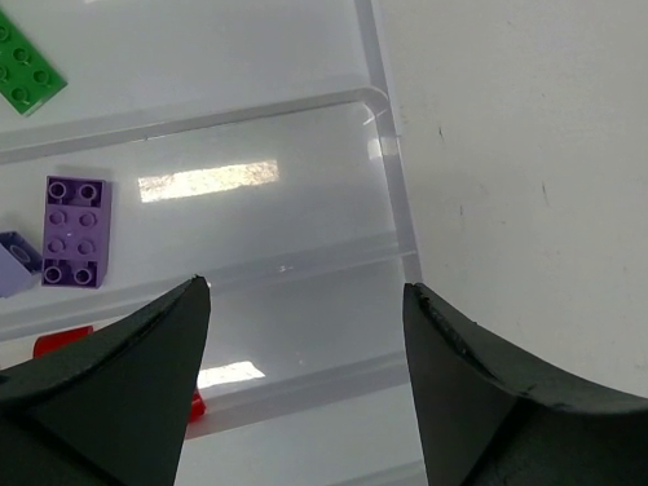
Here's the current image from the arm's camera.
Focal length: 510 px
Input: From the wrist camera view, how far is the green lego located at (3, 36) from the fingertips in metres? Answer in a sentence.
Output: Distance is 0.261 m.
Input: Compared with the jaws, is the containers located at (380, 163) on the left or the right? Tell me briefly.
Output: right
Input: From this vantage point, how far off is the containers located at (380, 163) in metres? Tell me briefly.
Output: Roughly 0.335 m from the viewpoint.
